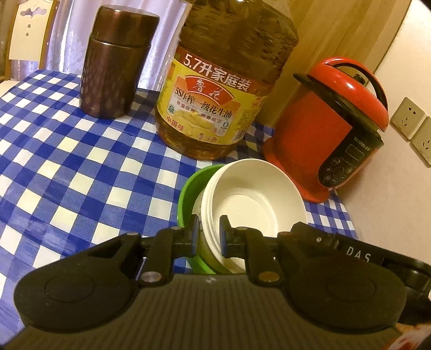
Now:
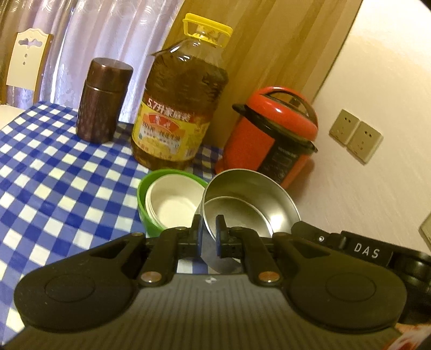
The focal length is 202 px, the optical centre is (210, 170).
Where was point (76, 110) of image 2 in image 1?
[80, 77]
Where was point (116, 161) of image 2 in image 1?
[135, 145]
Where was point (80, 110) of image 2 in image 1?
[84, 75]
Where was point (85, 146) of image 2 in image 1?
[92, 123]
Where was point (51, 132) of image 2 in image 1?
[46, 107]
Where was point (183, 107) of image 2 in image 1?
[241, 69]
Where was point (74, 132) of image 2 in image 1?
[77, 105]
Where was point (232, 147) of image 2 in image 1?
[291, 128]
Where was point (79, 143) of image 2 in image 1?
[83, 120]
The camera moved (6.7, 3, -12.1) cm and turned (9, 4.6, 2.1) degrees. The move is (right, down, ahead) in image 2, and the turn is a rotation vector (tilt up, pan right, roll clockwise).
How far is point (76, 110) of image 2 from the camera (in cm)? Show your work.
In image 1: (80, 77)
Lens distortion: too large to triangulate
Depth ≈ 49.4 cm
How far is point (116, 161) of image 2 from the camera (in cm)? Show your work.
In image 1: (135, 145)
Lens distortion: too large to triangulate
Depth ≈ 41.4 cm
